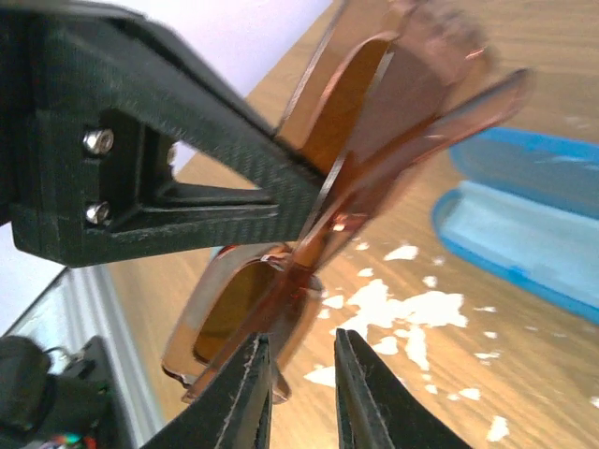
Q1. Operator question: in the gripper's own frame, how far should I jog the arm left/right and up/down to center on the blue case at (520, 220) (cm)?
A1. 16.5 right, 4.5 down

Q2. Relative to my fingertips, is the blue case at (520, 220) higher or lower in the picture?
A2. higher

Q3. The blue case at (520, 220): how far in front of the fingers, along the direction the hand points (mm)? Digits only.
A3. 175

